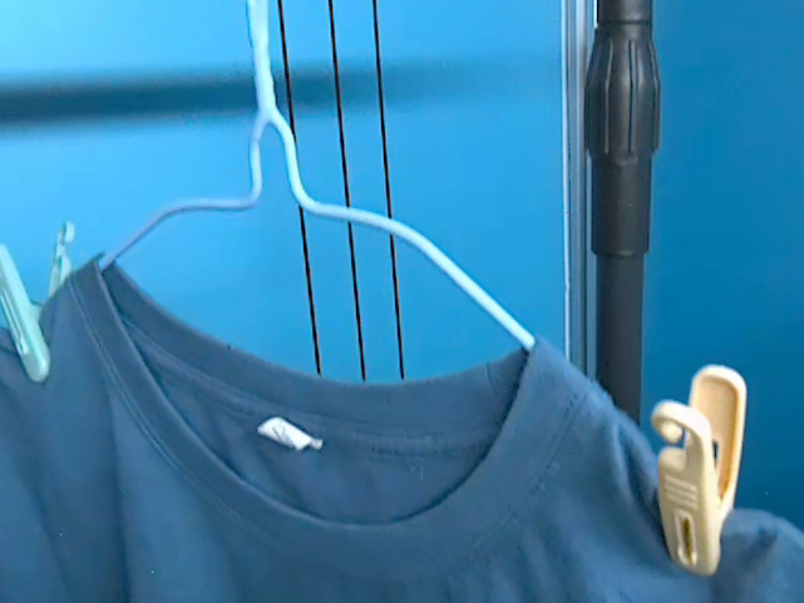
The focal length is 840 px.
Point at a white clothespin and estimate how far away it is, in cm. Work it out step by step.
Position in the image: (698, 428)
Edge pixels: (685, 568), (703, 368)
Size in the image = sqrt((703 - 685)^2 + (568 - 368)^2) = 201 px
Actual size: about 5.2 cm
Depth = focal length * actual size / size in the image = 840 * 5.2 / 201 = 21.7 cm
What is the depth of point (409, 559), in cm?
28.0
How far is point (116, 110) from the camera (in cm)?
48.7
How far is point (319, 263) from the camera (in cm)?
59.5
